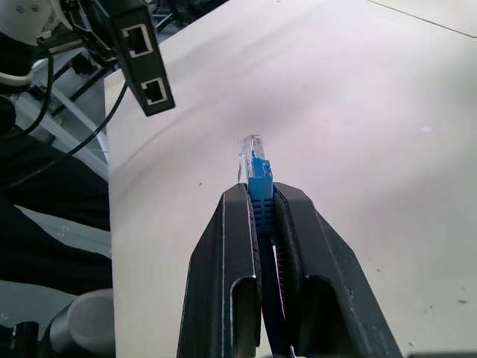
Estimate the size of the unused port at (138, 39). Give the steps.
True size ~ 1.1 cm
Edges: (126, 44), (148, 37)
Size in pixels = sqrt((148 - 126)**2 + (44 - 37)**2) = 23 px
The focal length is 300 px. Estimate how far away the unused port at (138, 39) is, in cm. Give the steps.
Depth = focal length * true size / size in pixels = 300 * 1.1 / 23 = 14.3 cm
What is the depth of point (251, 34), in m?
0.399
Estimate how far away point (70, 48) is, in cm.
23.9
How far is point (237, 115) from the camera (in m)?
0.308
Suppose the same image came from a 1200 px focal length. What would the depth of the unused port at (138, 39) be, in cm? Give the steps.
Depth = focal length * true size / size in pixels = 1200 * 1.1 / 23 = 57.4 cm
